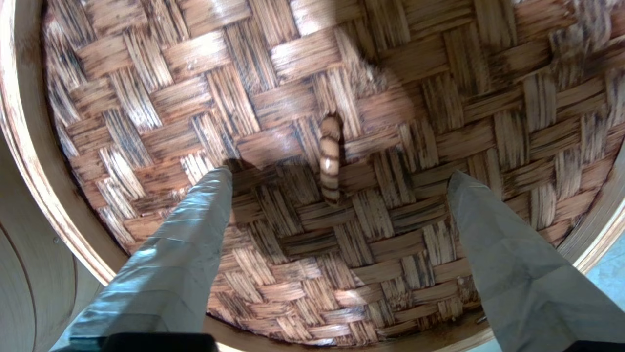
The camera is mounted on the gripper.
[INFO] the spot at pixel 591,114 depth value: 13 centimetres
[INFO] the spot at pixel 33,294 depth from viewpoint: 18 centimetres
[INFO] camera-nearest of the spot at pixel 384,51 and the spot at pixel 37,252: the spot at pixel 384,51
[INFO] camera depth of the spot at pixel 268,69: 12 centimetres
